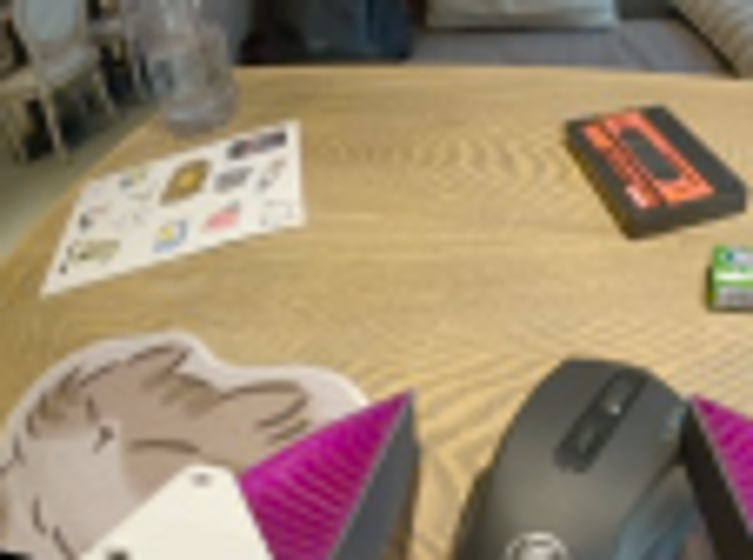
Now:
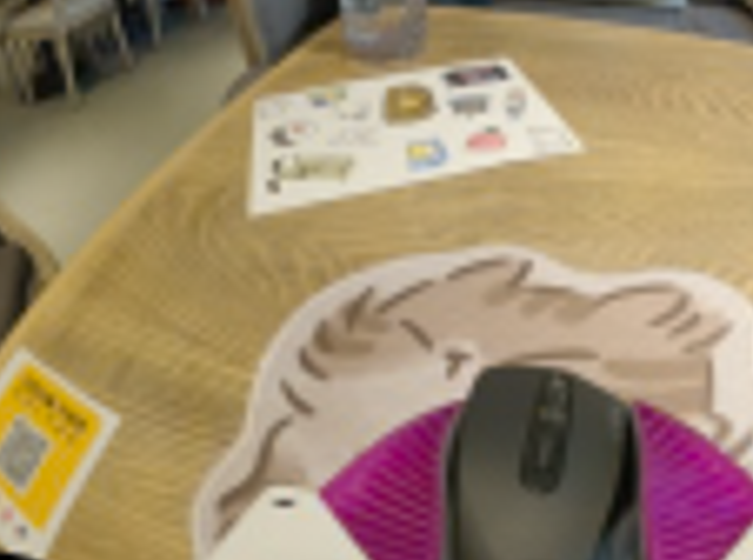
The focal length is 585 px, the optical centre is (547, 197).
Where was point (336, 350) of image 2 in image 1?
[47, 416]
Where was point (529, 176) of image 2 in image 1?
[238, 256]
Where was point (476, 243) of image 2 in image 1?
[163, 328]
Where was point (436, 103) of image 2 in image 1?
[207, 178]
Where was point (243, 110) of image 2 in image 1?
[75, 194]
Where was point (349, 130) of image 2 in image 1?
[131, 211]
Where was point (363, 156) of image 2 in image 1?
[127, 239]
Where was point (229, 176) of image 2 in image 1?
[43, 258]
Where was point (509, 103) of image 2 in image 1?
[266, 174]
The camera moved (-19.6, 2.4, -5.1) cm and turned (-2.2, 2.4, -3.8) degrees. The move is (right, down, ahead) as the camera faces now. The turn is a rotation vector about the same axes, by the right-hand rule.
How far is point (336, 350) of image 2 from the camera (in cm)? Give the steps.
In image 1: (47, 416)
Lens distortion: too large to triangulate
Depth by eye ≈ 25.2 cm
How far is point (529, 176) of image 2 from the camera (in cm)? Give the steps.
In image 1: (238, 256)
Lens distortion: too large to triangulate
Depth by eye ≈ 36.9 cm
